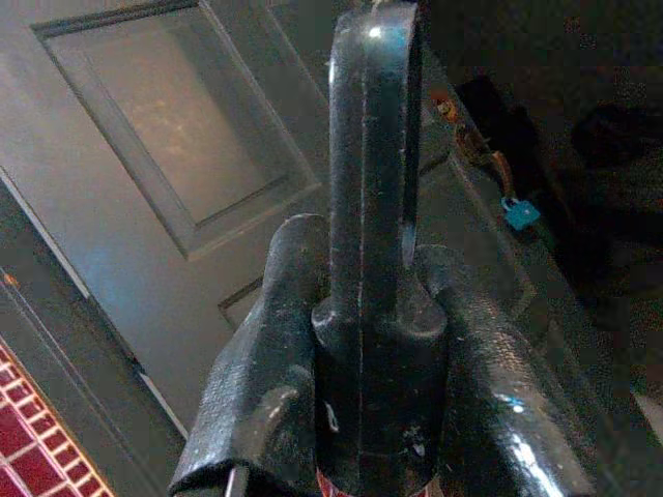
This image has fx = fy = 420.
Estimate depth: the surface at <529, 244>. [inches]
About 37.2 in.
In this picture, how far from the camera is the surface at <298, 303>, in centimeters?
About 6.9 cm.
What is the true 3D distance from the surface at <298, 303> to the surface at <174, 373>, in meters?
About 0.508 m.
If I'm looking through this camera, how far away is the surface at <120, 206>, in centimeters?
About 55.4 cm.
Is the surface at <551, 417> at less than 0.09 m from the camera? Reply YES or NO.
YES.
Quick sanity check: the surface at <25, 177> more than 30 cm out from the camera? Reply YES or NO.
YES.
